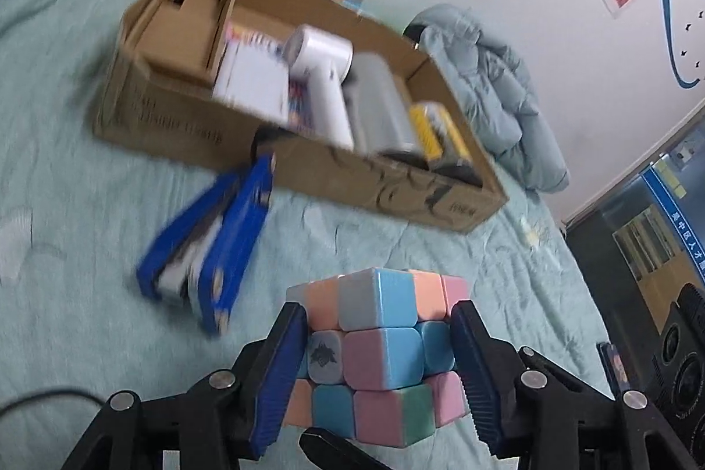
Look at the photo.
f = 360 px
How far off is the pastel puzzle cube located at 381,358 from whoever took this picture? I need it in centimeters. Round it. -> around 10 cm
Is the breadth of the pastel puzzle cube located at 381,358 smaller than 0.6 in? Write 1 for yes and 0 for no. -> 0
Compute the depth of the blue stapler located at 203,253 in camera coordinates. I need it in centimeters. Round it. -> around 19 cm
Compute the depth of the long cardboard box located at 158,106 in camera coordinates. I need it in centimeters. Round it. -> around 20 cm
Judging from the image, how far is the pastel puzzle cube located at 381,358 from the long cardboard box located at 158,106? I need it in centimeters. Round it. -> around 21 cm
